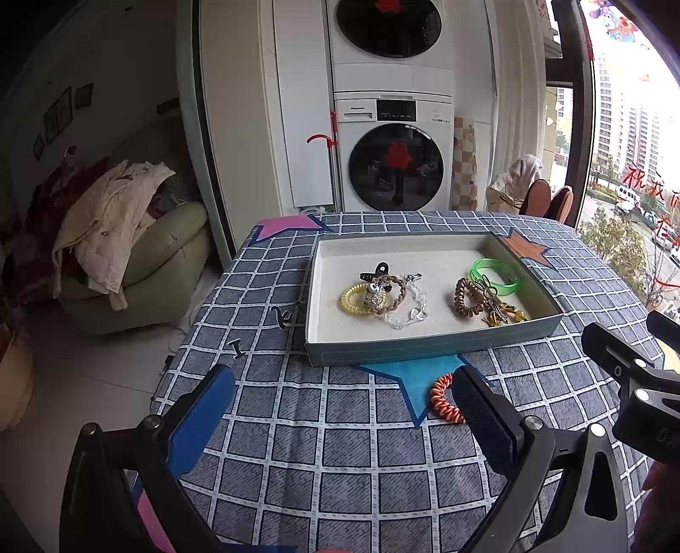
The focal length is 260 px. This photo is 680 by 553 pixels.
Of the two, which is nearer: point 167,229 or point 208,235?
point 167,229

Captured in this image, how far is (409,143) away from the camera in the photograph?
3.665 feet

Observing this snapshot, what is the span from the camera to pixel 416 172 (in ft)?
3.96

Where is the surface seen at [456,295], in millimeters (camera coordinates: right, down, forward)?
(136, 5, 294)

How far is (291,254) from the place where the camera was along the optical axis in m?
0.43

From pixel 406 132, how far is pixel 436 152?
18.9 centimetres

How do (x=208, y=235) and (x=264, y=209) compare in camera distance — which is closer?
(x=264, y=209)

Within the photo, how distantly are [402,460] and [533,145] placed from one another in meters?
1.34

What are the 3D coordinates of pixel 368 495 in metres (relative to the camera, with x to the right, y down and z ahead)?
(0.018, 0.148, 0.147)

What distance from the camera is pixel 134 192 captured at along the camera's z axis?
76.6 centimetres

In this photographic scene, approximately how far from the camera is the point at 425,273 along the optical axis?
13.89 inches

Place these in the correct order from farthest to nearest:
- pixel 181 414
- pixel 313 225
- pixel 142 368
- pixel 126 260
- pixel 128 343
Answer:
pixel 128 343 → pixel 142 368 → pixel 126 260 → pixel 313 225 → pixel 181 414

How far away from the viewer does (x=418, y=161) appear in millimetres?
1174

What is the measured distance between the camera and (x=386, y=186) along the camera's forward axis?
49.58 inches

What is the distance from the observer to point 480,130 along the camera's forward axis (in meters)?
1.15

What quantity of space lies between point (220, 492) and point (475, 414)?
19.7cm

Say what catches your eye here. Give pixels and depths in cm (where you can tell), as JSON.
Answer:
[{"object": "tray", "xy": [425, 345], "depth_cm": 22.9}, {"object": "green bangle", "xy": [495, 275]}, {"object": "checked tablecloth", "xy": [298, 447], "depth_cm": 18.1}, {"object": "brown coil tie", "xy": [464, 298]}, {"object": "clear bead bracelet", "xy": [410, 309]}, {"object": "yellow coil tie", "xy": [353, 299]}]

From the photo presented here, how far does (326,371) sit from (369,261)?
0.20 metres
